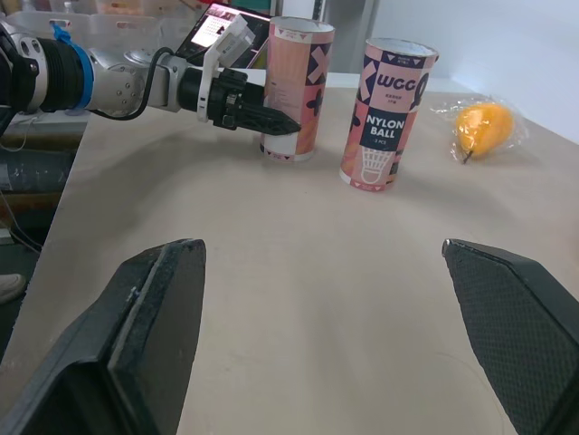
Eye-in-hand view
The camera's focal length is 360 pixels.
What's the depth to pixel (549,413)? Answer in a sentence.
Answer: Pixel (549,413) appears at a camera distance of 6.3 centimeters.
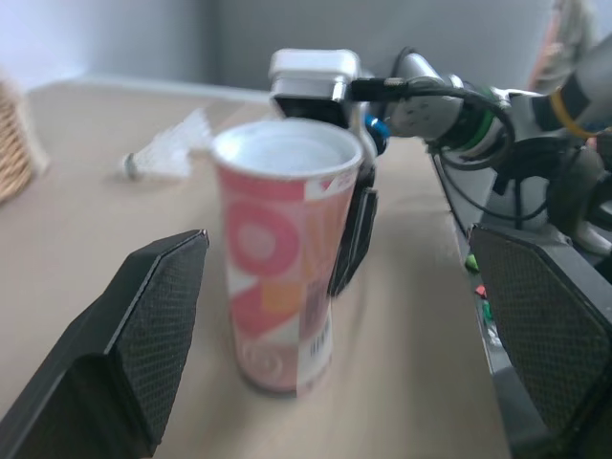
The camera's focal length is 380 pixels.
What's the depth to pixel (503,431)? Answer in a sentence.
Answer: Pixel (503,431) appears at a camera distance of 21.0 centimeters.
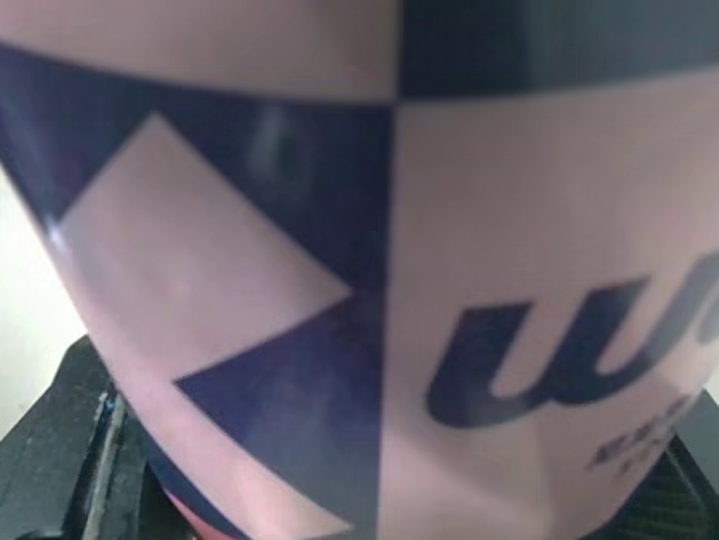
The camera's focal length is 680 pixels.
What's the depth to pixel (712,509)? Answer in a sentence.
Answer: Pixel (712,509) appears at a camera distance of 6.3 centimeters.
